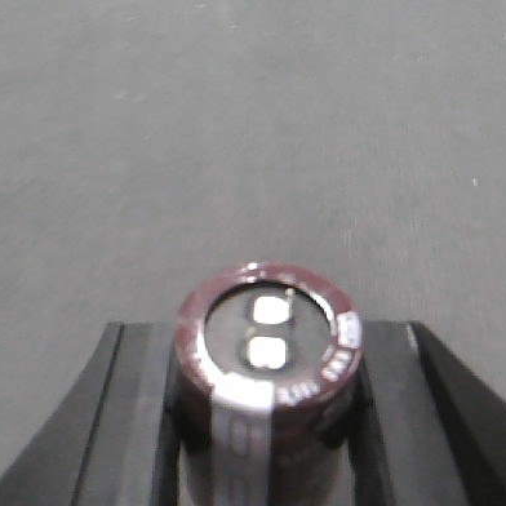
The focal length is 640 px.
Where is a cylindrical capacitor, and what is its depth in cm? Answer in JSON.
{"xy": [269, 336], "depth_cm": 10.0}
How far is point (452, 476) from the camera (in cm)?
8.0
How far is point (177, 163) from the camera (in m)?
0.442
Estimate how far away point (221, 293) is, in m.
0.105
